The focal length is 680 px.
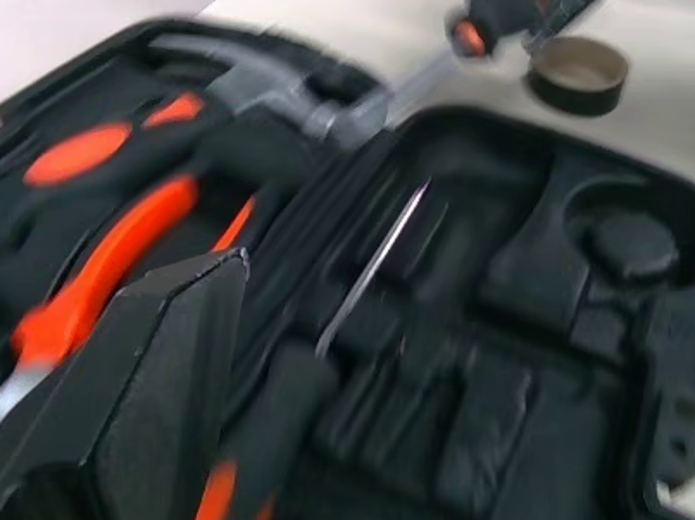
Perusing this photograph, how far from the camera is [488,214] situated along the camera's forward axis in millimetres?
272

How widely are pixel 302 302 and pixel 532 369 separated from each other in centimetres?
8.0

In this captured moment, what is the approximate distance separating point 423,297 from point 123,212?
0.358 ft

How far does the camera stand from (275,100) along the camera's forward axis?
0.979 ft

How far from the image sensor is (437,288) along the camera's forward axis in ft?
0.79

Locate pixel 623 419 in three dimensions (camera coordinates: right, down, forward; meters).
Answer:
(0.088, 0.051, 0.211)

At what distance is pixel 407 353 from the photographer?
214 mm

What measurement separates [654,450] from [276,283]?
125 millimetres

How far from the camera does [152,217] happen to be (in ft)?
0.81

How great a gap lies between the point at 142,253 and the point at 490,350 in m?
0.12

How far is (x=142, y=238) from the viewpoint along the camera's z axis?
0.801 feet

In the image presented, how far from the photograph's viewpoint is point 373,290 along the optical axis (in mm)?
235

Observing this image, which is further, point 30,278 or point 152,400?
point 30,278

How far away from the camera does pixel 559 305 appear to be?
0.23m

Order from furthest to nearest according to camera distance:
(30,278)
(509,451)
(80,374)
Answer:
(30,278), (509,451), (80,374)

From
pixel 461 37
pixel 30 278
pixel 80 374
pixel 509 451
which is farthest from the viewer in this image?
pixel 461 37

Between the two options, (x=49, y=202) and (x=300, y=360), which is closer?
(x=300, y=360)

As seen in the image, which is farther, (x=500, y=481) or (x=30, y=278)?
(x=30, y=278)

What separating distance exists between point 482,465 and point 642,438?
4.8 centimetres

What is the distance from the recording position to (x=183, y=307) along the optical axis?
0.264 ft

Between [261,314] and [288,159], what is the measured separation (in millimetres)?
78

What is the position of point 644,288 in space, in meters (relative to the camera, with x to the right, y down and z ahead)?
(0.107, 0.010, 0.237)

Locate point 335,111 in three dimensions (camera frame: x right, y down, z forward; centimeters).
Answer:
(-0.5, -6.4, 29.4)
